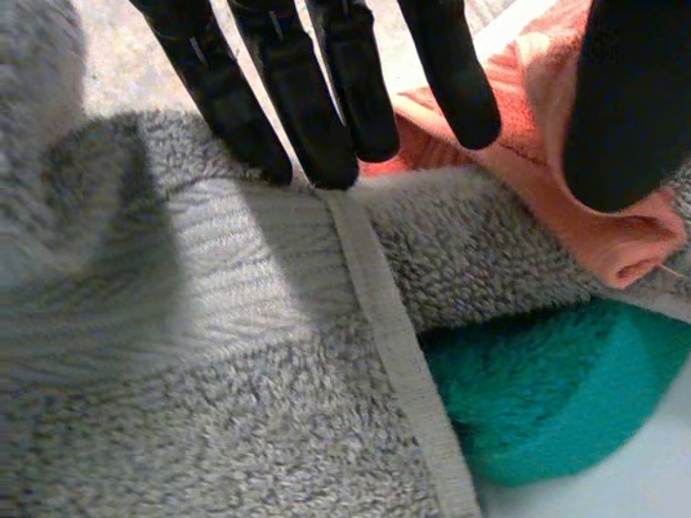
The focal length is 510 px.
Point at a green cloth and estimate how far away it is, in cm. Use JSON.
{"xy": [556, 397], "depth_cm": 10.8}
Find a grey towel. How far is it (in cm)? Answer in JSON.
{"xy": [195, 325], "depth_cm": 10.1}
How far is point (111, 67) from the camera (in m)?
0.493
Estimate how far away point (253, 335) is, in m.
0.102
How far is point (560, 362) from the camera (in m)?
0.110
